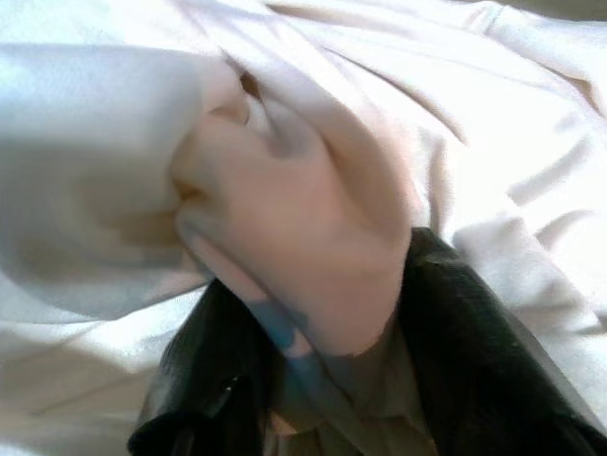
**Camera distance of the spot at pixel column 541, row 194?**
about 9.5 centimeters

**how far the spot at pixel column 483, row 286 from the spot at pixel column 511, row 258**
about 2.6 centimeters

**How much distance separates the camera from the spot at pixel column 483, row 286?**
about 6.7 centimeters

**what's the real distance the spot at pixel column 567, row 157 to the spot at pixel column 370, row 17**
about 5.9 centimeters

**Please determine how far apart the spot at pixel column 541, row 194 and the spot at pixel column 273, row 36 are.**
about 7.2 centimeters

**Depth estimate for the spot at pixel column 511, row 258, please.**
about 8.8 centimeters

**Depth to the spot at pixel column 273, row 36, please.**
about 8.5 centimeters

